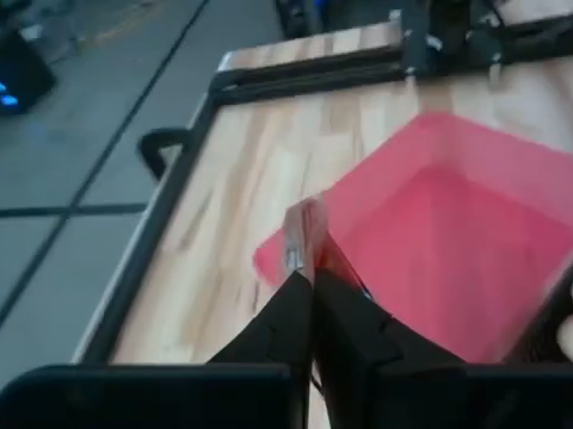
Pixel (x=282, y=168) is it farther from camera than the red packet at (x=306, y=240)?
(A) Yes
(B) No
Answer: A
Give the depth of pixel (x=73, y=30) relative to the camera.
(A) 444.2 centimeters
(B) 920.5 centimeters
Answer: A
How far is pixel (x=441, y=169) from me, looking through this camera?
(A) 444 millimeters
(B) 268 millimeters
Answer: A
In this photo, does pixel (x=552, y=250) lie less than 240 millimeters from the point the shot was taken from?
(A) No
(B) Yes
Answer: A
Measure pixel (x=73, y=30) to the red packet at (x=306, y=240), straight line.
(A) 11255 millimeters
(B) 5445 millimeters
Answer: B
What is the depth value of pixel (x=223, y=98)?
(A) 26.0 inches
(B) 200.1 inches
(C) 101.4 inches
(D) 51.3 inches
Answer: A
